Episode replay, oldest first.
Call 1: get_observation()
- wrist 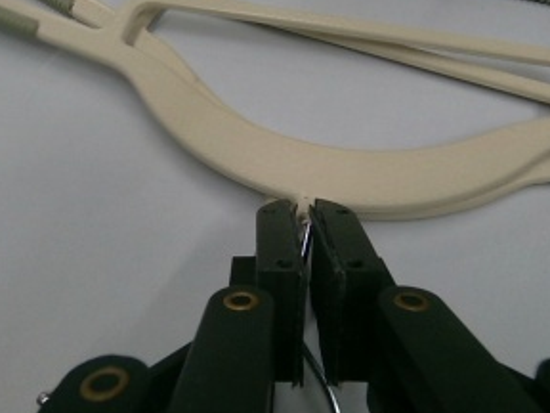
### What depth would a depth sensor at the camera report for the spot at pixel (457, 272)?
111 millimeters.

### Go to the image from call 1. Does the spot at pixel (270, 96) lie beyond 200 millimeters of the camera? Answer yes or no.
No.

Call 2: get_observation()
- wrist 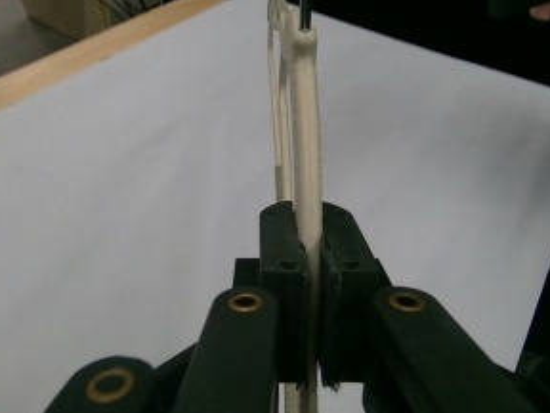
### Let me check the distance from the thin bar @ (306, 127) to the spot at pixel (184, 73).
420 millimeters.

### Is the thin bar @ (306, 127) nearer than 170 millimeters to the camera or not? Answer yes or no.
Yes.

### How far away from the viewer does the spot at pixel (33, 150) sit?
374 millimeters.

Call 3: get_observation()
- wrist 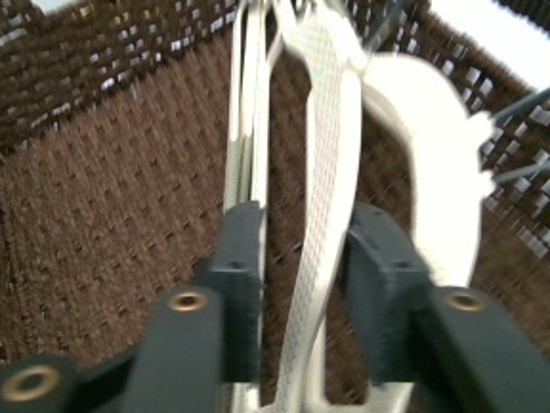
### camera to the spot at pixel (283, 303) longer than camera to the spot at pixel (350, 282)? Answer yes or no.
Yes.

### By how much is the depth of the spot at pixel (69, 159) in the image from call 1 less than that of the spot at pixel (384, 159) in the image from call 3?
122 millimeters.

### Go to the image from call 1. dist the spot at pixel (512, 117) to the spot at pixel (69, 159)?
139 millimeters.

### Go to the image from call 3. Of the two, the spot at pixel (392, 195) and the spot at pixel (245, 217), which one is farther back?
The spot at pixel (392, 195).

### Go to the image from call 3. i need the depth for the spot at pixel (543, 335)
193 millimeters.

